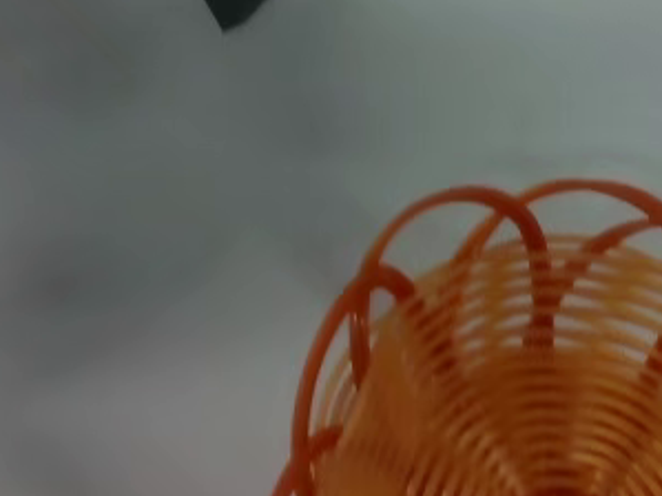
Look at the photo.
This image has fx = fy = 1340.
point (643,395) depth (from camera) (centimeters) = 26.8
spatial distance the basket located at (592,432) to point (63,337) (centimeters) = 10.9
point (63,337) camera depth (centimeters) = 28.0
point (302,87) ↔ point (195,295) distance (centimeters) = 6.0
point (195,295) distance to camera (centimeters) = 28.7
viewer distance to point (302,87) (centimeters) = 31.7
